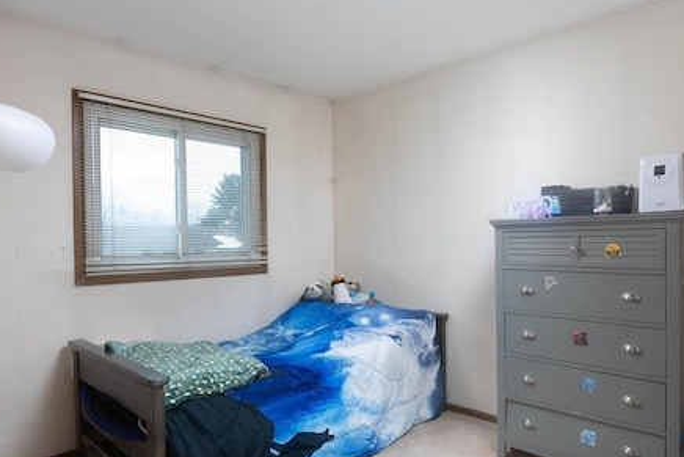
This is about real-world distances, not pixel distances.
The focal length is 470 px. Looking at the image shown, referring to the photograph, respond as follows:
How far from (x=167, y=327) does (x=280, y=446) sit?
1282 mm

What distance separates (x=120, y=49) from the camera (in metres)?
3.01

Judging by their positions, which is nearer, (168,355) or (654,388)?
(654,388)

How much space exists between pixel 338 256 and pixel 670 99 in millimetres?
2586

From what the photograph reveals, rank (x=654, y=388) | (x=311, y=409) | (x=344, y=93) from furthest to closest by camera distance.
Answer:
(x=344, y=93) > (x=311, y=409) > (x=654, y=388)

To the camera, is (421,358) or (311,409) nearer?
(311,409)

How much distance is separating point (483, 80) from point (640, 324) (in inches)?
71.0

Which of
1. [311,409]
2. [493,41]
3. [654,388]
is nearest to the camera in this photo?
[654,388]

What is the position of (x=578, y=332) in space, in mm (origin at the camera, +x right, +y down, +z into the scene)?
(1156, 507, 2208)

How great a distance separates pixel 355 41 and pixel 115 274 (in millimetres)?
2001

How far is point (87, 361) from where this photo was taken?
2.49 meters

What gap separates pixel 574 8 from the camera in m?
2.50

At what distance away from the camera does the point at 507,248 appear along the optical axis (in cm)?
250

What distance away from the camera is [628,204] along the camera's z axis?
2180 millimetres

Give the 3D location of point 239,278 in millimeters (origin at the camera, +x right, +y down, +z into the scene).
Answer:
(-732, 370, 3477)

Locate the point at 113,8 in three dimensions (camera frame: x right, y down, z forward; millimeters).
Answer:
(-1162, -1122, 2602)

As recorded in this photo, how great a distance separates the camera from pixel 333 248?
13.4 ft

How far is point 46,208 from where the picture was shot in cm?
271

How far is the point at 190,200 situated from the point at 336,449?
1867mm

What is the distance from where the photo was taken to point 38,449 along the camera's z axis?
103 inches

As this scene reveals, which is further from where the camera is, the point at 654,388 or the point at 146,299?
the point at 146,299

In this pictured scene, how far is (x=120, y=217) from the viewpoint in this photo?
117 inches

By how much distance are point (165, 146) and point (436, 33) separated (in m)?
1.84
